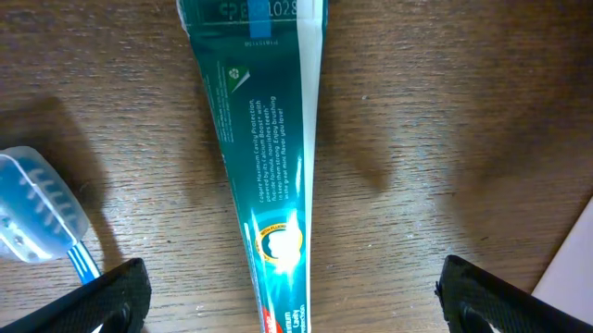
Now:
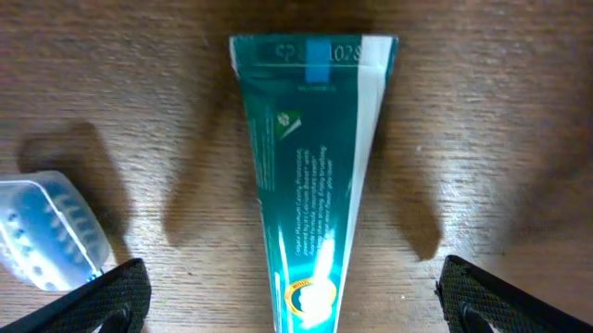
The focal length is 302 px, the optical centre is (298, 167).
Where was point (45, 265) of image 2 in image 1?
[25, 235]
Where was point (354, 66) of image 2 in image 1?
[293, 20]
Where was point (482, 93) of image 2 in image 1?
[412, 41]
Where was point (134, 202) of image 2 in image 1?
[108, 173]
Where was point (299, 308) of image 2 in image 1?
[270, 254]
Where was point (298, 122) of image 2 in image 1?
[247, 75]
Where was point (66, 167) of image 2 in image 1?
[37, 144]
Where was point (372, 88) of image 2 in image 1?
[311, 39]
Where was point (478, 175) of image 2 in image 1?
[420, 119]
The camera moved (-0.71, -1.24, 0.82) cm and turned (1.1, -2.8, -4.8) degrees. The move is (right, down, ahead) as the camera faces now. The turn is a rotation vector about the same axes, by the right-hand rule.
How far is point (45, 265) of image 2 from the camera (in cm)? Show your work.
In image 1: (25, 235)
Lens distortion: small
Corrected for the turn = (25, 235) rotated by (-1.1, 2.8, 4.8) degrees = (45, 216)
Shift in y = 216 − 265 = -49 px
Pixels from centre = 216 − 167 = 49 px
Depth = (focal length × move down − pixels from centre × move ahead) ÷ shift = (302 × (-1.24) − 49 × 0.82) ÷ (-49) = (-374.48 − 40.18) ÷ (-49) = -414.66 ÷ (-49) = 8.5 cm
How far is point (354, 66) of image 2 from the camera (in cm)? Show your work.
In image 1: (293, 20)
Lens distortion: small
Corrected for the turn = (293, 20) rotated by (-1.1, 2.8, 4.8) degrees = (320, 28)
Shift in y = 28 − 66 = -38 px
Pixels from centre = 28 − 167 = -139 px
Depth = (focal length × move down − pixels from centre × move ahead) ÷ shift = (302 × (-1.24) − (-139) × 0.82) ÷ (-38) = (-374.48 − (-113.98)) ÷ (-38) = -260.5 ÷ (-38) = 6.9 cm
